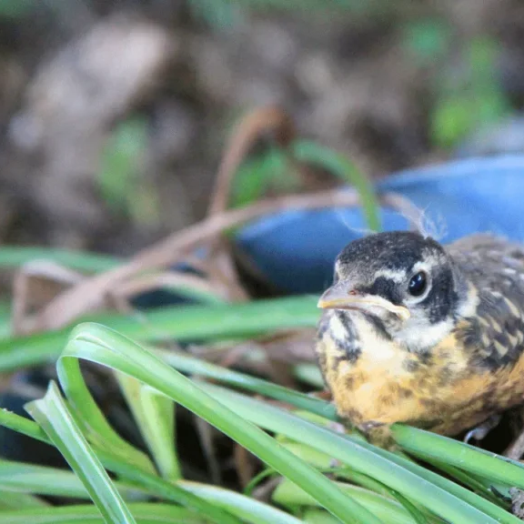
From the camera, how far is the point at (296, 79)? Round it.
69 cm.
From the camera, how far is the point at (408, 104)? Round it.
66 cm.
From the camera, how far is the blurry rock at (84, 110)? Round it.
67 cm.
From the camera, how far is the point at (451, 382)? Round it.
30 cm.
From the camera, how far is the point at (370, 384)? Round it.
30 cm.
